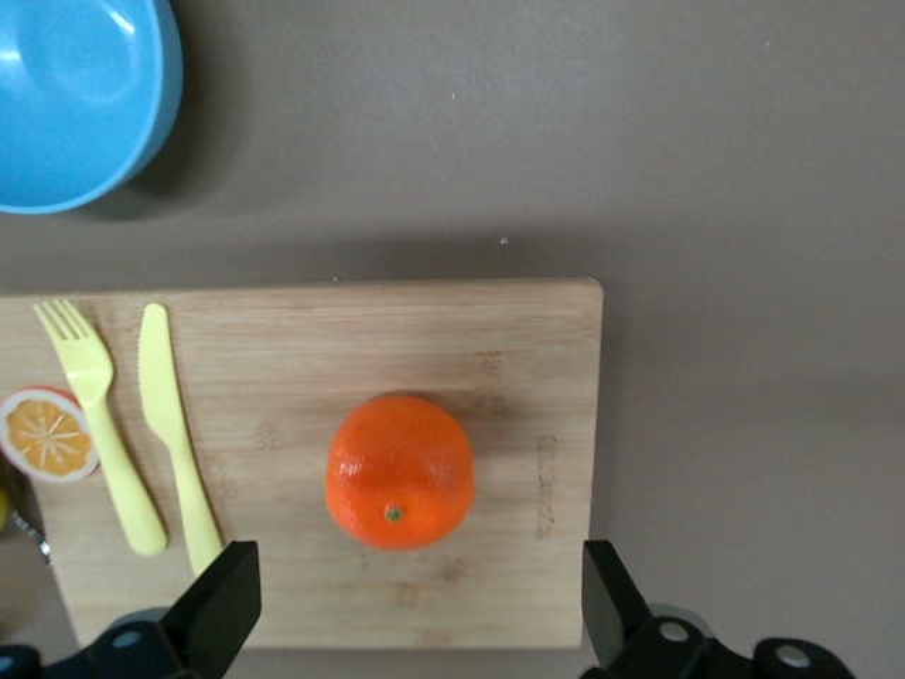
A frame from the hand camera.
[request] Before grasping the blue bowl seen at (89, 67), does the gripper need to go left?
[reply] Yes.
[request] Distance from the jaw tips to the fork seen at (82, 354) along the approach axis in centimeters? Leave out the unit.
[reply] 12.5
[request] For alignment with the fork, what lateral step should the arm take in centimeters? Leave out the unit. Positive means right.
[reply] -18.6
[request] Is 20 cm more than the distance from the fingertips to the orange seen at (400, 463)?
[reply] Yes.
[request] Looking at the wrist camera feed, what's the up/down separation between the fork and the gripper's pointing line in centimeters? Leave out the unit. Positive means up.
[reply] 4.7
[request] Compute the distance along the gripper's forward axis from the finger tips to the blue bowl. Measure in centimeters. Leave out the unit.
[reply] 10.3
